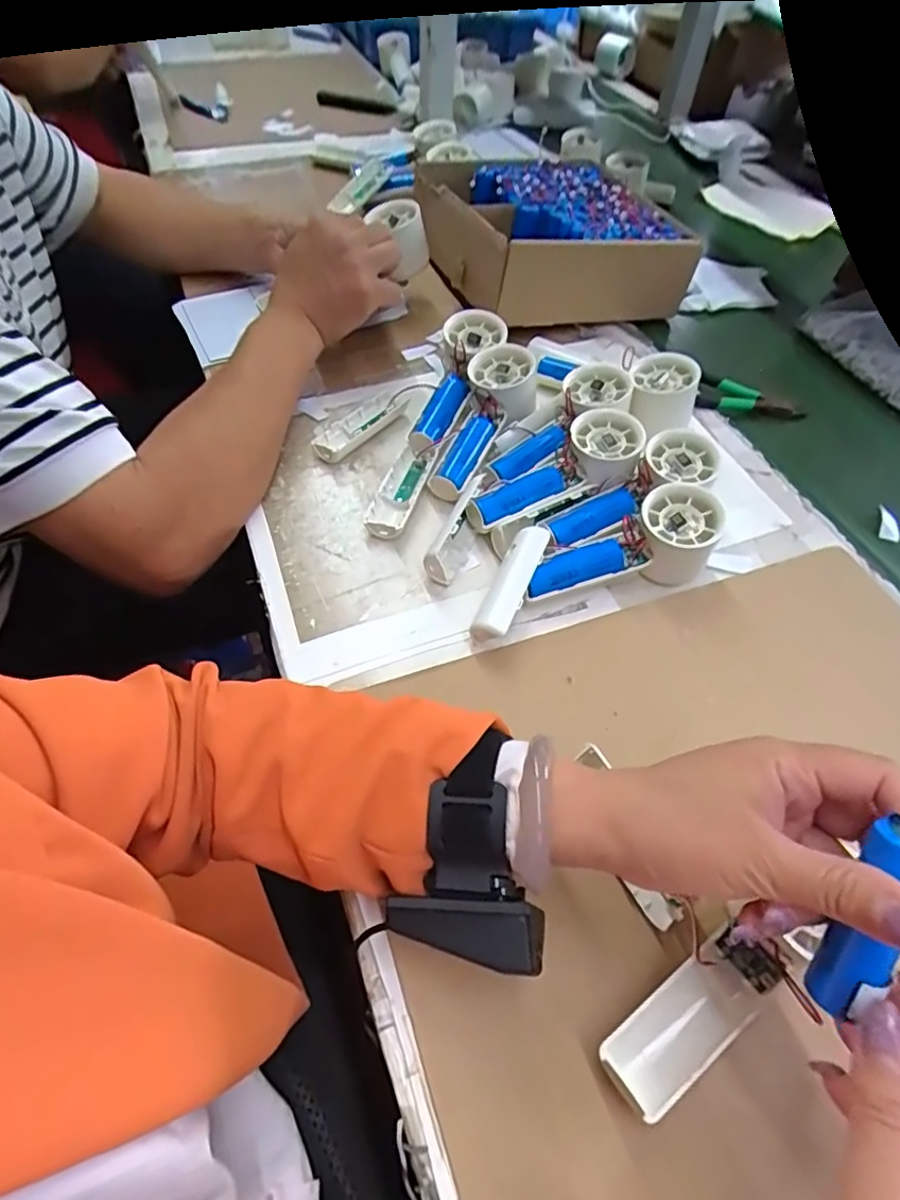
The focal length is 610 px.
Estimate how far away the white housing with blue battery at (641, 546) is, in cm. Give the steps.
Opposite edges: (528, 601), (706, 489)
Physical size ≈ 15.3 cm
Apparent size = √((706 − 528)² + (601 − 489)²) = 210 px
Distance from the camera = focal length × physical size / apparent size = 610 × 15.3 / 210 = 44.4 cm
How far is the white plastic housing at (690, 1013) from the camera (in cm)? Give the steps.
Opposite edges: (620, 1095), (764, 951)
Physical size ≈ 9.4 cm
Apparent size = √((764 − 620)² + (1095 − 951)²) = 204 px
Distance from the camera = focal length × physical size / apparent size = 610 × 9.4 / 204 = 28.1 cm
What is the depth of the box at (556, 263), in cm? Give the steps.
Opposite edges: (429, 245), (703, 245)
Physical size ≈ 30.5 cm
Apparent size = 703 − 429 = 274 px
Distance from the camera = focal length × physical size / apparent size = 610 × 30.5 / 274 = 67.9 cm
